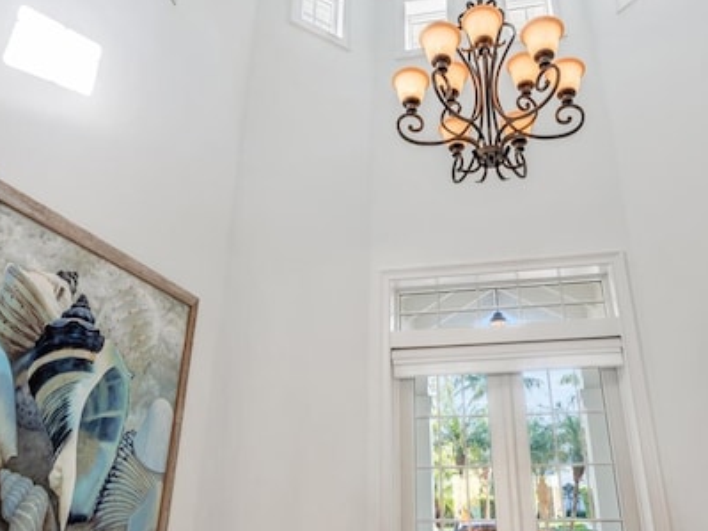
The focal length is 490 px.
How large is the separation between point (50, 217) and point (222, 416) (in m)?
1.48

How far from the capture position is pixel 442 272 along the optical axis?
3504 millimetres

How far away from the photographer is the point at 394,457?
10.5ft

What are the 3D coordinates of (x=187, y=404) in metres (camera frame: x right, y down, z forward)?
(-0.89, 0.76, 2.73)

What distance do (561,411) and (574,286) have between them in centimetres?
87

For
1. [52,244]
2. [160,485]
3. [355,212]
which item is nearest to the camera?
[52,244]

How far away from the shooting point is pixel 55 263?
1.97 metres

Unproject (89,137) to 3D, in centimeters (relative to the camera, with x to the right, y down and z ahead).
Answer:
(-113, -55, 228)

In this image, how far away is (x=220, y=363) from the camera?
3013 millimetres

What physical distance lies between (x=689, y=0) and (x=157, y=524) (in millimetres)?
4590

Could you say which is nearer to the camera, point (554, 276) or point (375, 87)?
point (554, 276)

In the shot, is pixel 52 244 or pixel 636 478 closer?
pixel 52 244

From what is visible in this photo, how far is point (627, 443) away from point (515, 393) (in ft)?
2.48

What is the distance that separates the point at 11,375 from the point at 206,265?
4.46 feet

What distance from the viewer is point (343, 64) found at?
4.16m

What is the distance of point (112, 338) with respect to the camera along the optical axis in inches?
87.4

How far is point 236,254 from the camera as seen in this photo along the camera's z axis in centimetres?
326

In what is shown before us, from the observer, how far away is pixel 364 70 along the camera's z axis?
4.25m

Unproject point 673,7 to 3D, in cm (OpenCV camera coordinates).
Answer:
(231, -185, 336)

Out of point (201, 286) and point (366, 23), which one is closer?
point (201, 286)

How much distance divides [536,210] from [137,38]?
105 inches

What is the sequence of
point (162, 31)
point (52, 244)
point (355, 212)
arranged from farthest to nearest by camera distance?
point (355, 212)
point (162, 31)
point (52, 244)

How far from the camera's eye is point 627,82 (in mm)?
3542
